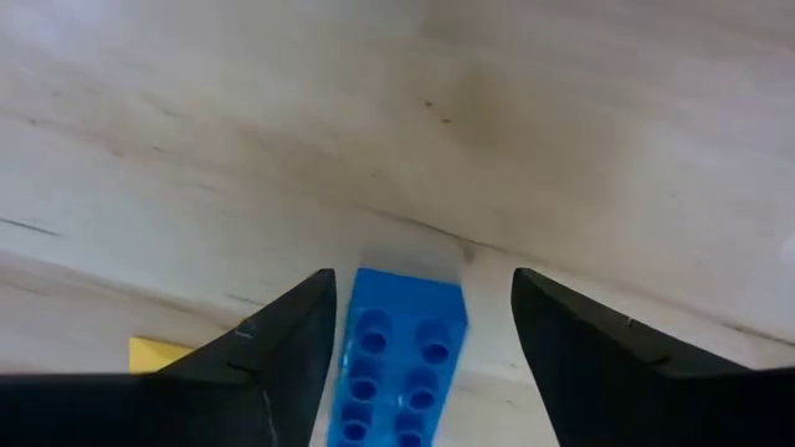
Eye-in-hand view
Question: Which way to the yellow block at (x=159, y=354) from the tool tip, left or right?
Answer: The answer is left.

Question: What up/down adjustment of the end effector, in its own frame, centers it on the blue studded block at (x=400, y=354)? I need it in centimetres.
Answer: It's 1.5 cm down.

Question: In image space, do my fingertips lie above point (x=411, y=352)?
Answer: Yes.

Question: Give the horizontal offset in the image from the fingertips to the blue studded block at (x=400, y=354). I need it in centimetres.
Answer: Just about 0.9 cm left.

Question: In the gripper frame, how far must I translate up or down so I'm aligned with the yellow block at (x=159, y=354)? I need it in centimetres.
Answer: Target offset 3.3 cm down.

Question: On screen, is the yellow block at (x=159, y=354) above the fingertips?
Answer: No.

